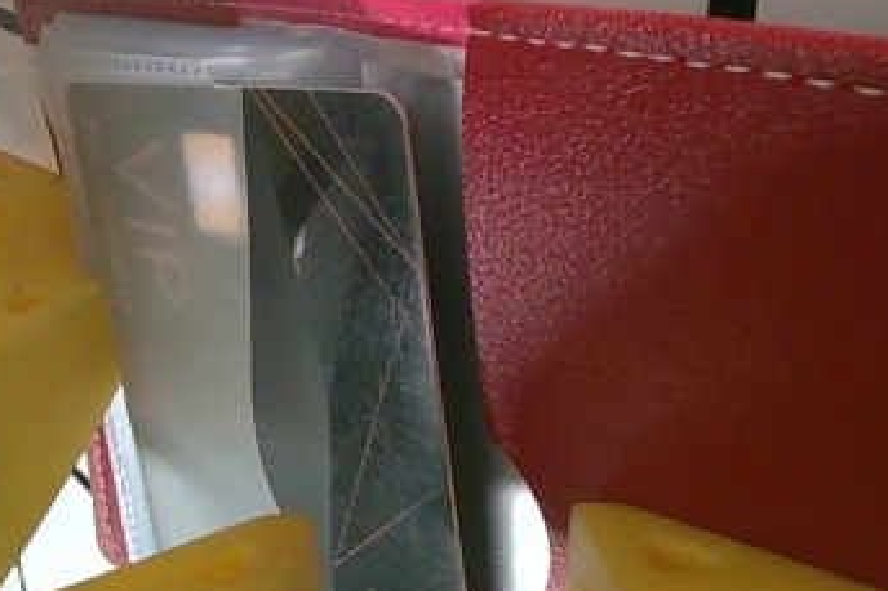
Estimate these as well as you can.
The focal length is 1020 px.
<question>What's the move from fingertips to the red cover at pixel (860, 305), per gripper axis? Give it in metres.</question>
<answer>0.028 metres to the right / 0.035 metres up / 0.010 metres back</answer>
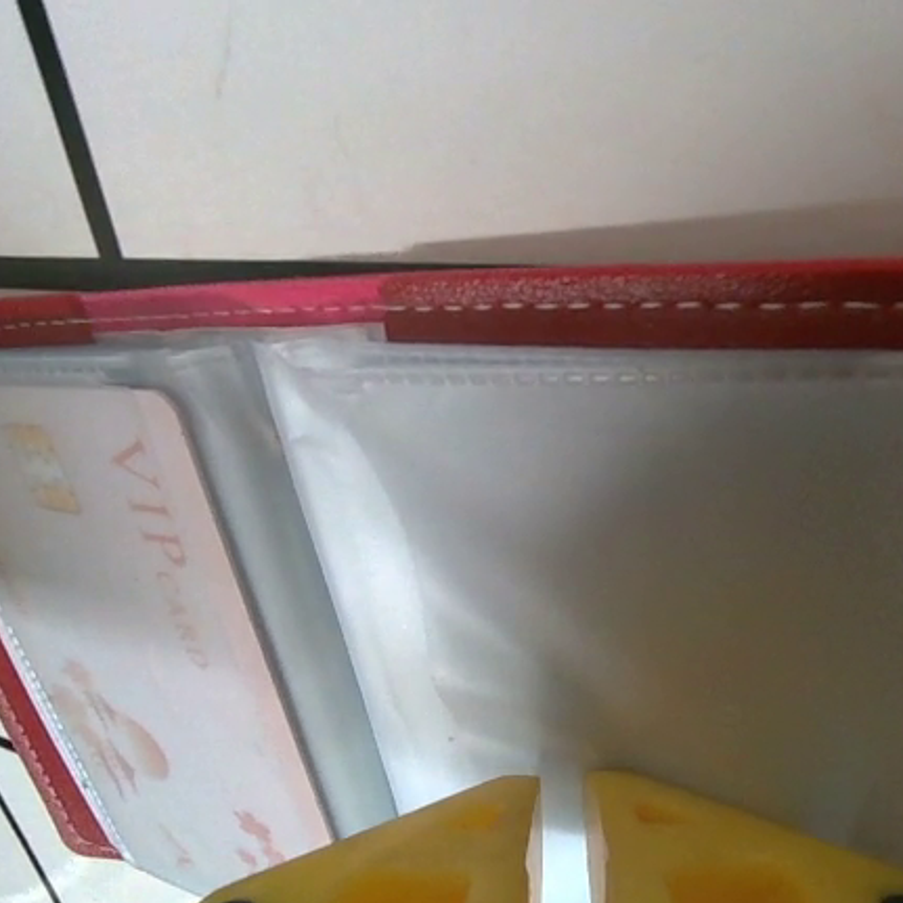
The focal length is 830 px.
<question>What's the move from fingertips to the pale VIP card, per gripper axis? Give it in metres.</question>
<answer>0.060 metres to the left / 0.030 metres up / 0.022 metres forward</answer>
